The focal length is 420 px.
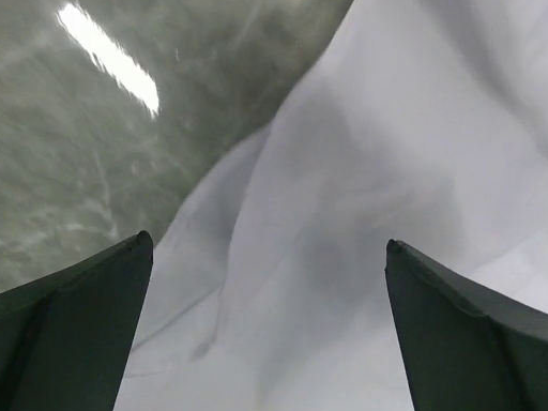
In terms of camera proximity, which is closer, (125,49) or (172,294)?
(125,49)

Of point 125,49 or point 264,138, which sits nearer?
point 125,49

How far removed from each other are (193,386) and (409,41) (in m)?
0.227

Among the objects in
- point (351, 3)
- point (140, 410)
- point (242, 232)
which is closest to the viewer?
point (351, 3)

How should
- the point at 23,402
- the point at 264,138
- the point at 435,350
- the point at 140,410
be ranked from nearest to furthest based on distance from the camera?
the point at 23,402 → the point at 435,350 → the point at 264,138 → the point at 140,410

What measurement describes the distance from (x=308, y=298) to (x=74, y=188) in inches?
5.28

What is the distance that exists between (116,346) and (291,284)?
12.4 cm

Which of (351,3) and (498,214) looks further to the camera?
(498,214)

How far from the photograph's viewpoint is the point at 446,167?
0.208m

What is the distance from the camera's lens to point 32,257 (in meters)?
0.215

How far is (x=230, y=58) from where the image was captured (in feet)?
0.590

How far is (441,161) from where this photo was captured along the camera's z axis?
0.676 feet

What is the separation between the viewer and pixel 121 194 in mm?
203

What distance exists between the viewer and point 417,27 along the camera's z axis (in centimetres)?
17.9

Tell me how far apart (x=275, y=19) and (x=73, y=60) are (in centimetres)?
8.7

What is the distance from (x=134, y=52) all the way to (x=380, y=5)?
0.106 meters

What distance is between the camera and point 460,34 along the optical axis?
0.594 feet

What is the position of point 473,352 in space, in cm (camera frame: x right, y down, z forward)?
(3.9, 2.8, 8.0)

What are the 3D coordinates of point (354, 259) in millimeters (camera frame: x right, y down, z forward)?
(44, 29, 228)

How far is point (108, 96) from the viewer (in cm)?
18.4

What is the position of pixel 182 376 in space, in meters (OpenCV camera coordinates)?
(-0.055, 0.103, 0.254)

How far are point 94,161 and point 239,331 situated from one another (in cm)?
12.2

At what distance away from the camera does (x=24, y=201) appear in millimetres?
202
